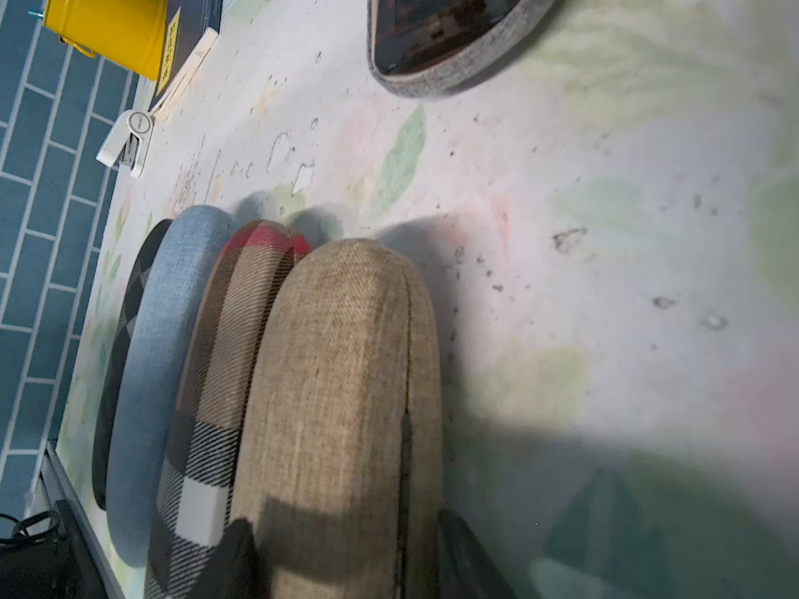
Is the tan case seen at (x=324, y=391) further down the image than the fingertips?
no

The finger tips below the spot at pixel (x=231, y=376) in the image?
yes

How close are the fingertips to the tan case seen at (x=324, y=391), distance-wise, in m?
approximately 0.032m

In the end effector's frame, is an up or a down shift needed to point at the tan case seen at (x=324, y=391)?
up

